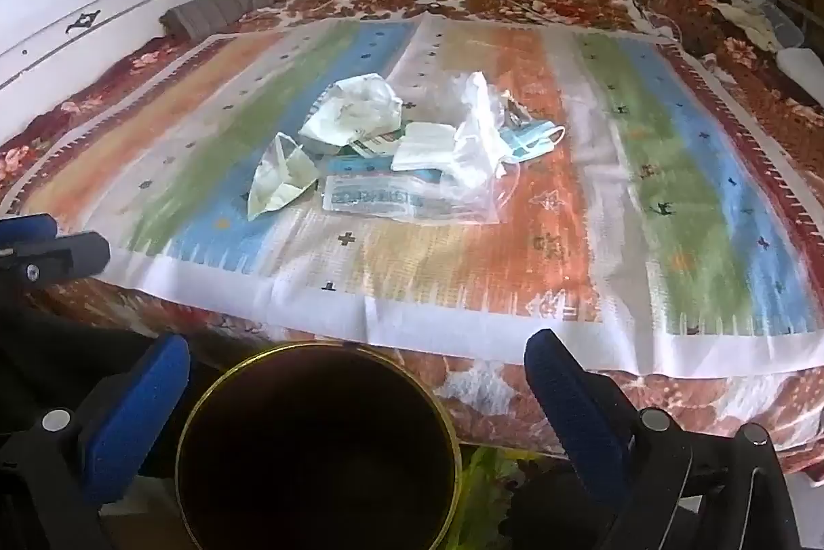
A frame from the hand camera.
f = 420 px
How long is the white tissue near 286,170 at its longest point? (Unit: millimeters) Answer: Looks like 92 millimeters.
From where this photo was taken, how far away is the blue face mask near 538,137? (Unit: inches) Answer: 18.4 inches, roughly.
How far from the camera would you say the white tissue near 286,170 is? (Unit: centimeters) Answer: About 44.1 centimeters from the camera.
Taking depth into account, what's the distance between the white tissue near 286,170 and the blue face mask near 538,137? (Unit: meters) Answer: About 0.301 meters.
